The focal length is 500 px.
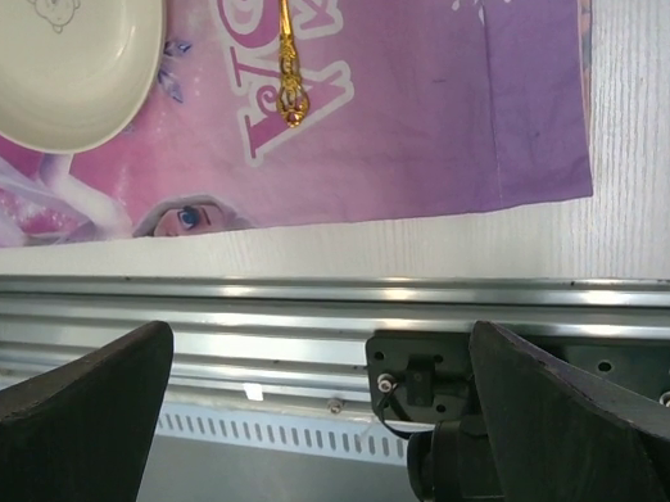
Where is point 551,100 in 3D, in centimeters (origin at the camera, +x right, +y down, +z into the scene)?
(11.5, -8.0, 26.6)

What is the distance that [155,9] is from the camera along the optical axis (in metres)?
0.300

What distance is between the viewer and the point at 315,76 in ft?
0.975

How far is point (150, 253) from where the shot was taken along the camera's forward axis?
381mm

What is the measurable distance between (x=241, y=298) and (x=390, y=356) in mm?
118

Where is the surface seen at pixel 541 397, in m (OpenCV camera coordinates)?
(0.041, 0.029, 0.100)

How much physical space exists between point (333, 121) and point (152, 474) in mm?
383

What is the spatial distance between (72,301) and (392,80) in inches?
12.86

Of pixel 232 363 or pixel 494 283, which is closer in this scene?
pixel 494 283

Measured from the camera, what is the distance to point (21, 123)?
0.353 metres

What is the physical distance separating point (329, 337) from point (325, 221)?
0.091m

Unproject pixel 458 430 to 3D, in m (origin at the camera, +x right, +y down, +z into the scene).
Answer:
(0.056, 0.081, 0.225)

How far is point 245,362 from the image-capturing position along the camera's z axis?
0.397 meters

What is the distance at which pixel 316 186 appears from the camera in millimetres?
319

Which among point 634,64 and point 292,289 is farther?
point 292,289

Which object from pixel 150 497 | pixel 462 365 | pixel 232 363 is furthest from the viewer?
pixel 150 497

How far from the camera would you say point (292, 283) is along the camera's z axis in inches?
14.17

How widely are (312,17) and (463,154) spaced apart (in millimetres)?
116

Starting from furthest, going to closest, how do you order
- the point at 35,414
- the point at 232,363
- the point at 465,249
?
the point at 232,363, the point at 465,249, the point at 35,414

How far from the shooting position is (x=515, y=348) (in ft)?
0.379

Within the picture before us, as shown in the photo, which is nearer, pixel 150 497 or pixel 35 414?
pixel 35 414

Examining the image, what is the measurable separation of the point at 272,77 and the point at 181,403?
0.926 ft

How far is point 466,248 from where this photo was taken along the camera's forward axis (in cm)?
31.2
